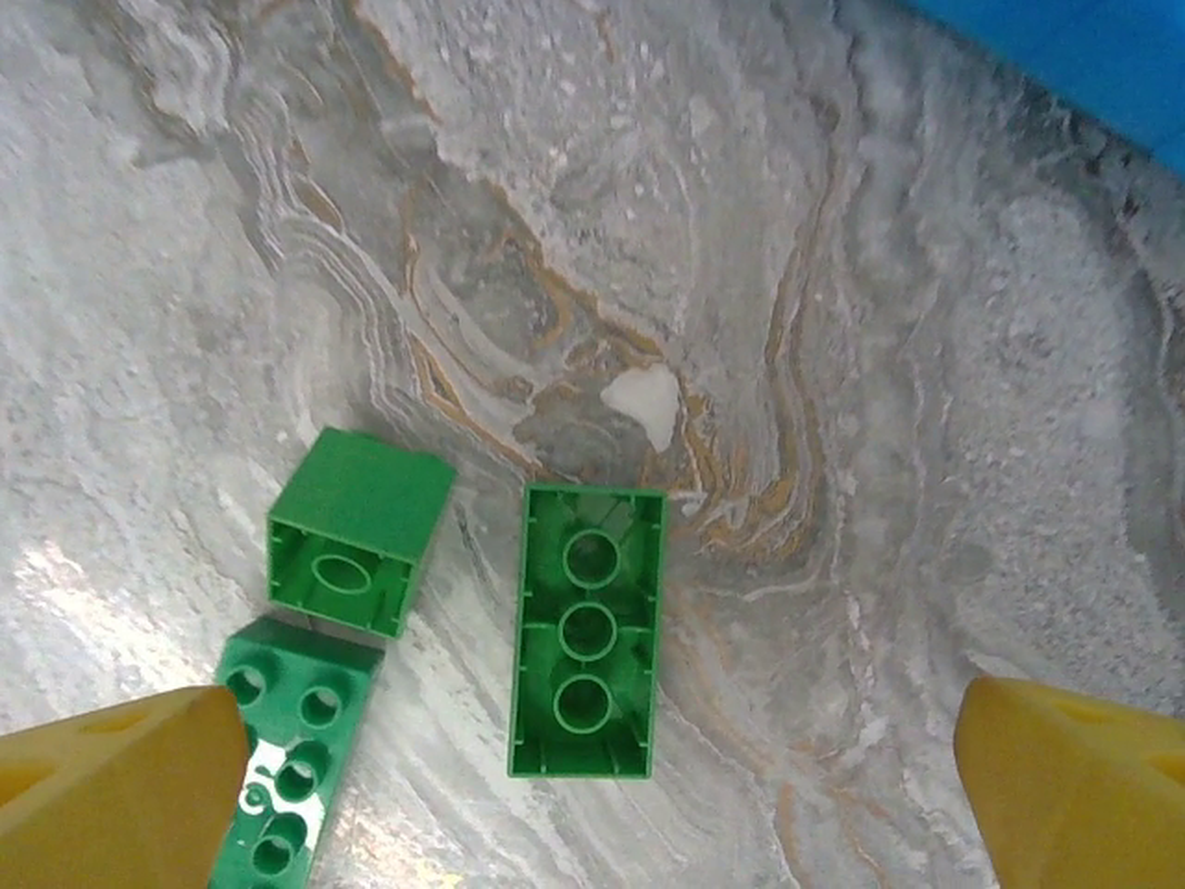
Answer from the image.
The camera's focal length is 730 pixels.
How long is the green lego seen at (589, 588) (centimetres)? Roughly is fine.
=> 6
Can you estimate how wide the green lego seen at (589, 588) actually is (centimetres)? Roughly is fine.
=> 3
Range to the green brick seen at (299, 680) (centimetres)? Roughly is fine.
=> 15
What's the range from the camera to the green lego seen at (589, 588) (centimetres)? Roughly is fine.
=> 16
